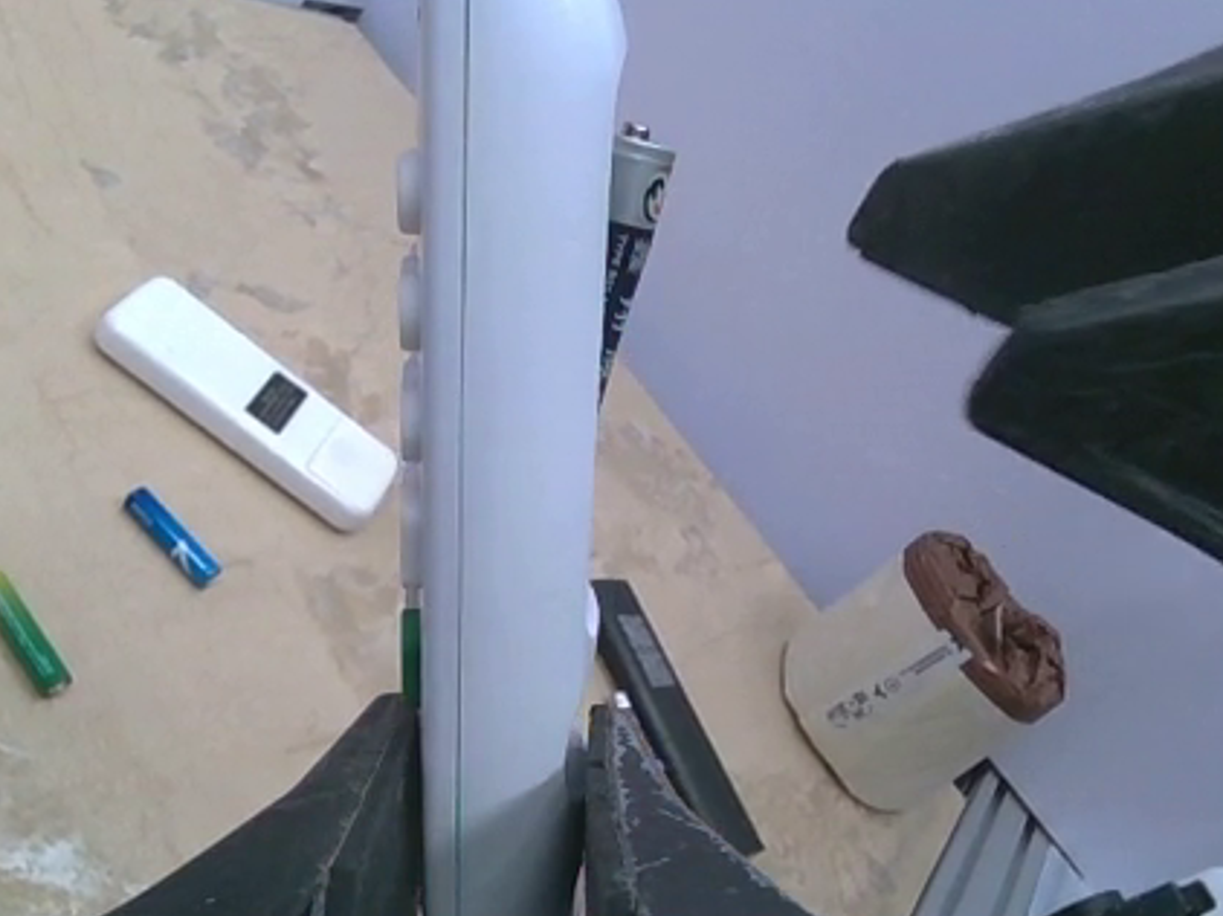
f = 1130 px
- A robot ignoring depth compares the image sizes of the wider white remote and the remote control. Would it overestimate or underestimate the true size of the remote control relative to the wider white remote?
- overestimate
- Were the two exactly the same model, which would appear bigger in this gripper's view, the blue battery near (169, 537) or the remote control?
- the remote control
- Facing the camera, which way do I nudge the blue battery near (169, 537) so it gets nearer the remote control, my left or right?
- left
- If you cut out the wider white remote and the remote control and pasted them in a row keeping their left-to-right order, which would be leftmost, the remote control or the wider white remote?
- the wider white remote
